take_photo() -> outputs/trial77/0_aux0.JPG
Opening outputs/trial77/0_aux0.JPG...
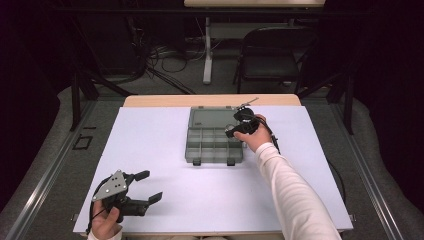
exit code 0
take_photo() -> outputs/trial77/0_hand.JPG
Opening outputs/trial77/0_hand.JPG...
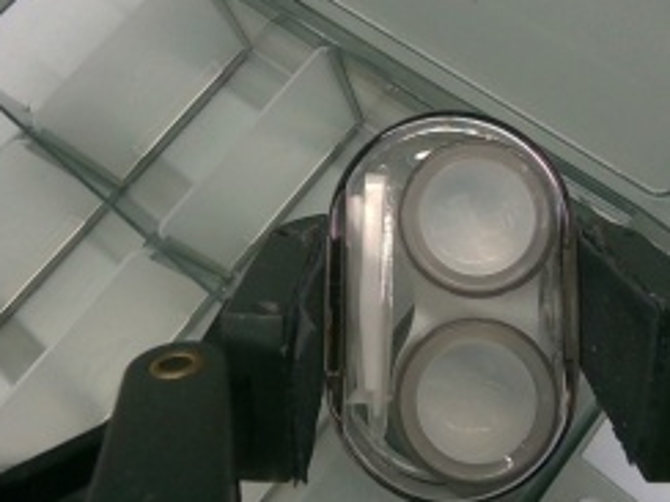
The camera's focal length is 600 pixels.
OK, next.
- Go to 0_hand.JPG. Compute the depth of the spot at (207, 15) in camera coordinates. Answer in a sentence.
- I'd estimate 0.177 metres.
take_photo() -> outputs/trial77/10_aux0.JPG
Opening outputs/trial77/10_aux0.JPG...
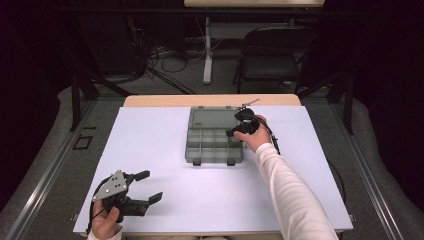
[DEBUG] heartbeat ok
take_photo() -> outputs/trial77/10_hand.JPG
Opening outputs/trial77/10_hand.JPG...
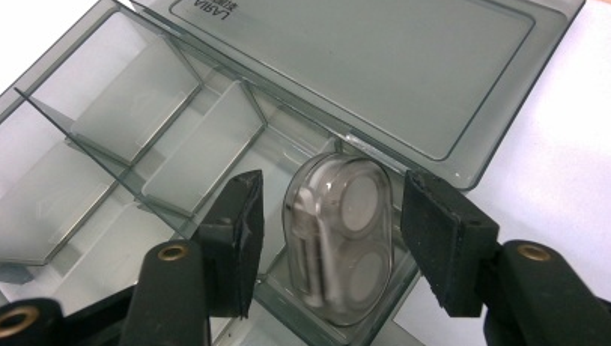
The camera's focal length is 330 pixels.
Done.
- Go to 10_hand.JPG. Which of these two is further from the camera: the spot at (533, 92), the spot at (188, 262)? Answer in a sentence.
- The spot at (533, 92) sits farther back.
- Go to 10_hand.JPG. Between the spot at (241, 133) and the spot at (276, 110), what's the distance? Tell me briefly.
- 0.022 metres
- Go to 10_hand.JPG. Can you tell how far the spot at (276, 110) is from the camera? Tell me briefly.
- Maybe 0.167 metres.
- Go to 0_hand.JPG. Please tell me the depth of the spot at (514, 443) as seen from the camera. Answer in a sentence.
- Its depth is about 0.078 metres.
